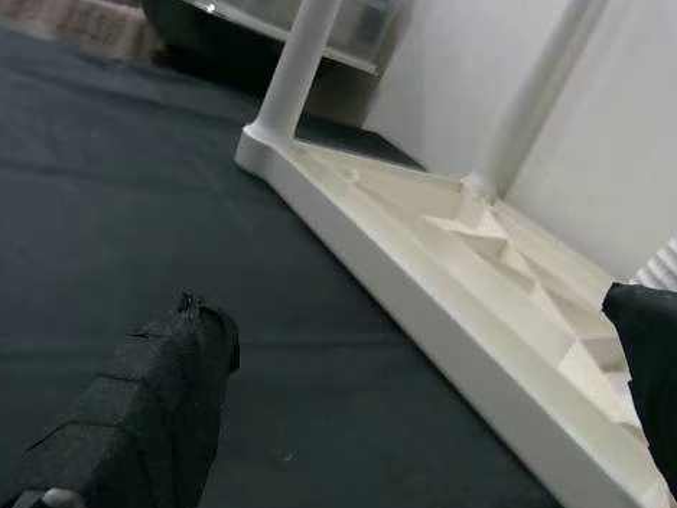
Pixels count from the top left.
Depth-wise, of pixel (387, 150) and pixel (91, 80), the nearer is pixel (91, 80).
Of pixel (386, 422) and pixel (126, 72), the one farther from the camera is pixel (126, 72).
The camera sees pixel (130, 316) at a depth of 0.33 meters.
By my estimate, pixel (565, 212) is 0.77 meters from the camera.
The distance separating pixel (130, 316) and pixel (91, 80) is roughly 0.41 meters.
The z-distance from the camera to pixel (269, 209) is 0.54 meters.
The actual distance between pixel (387, 150) and pixel (269, 209) is close to 0.42 meters.
The 3D distance between pixel (565, 212) and pixel (126, 72) comes to 0.58 meters.
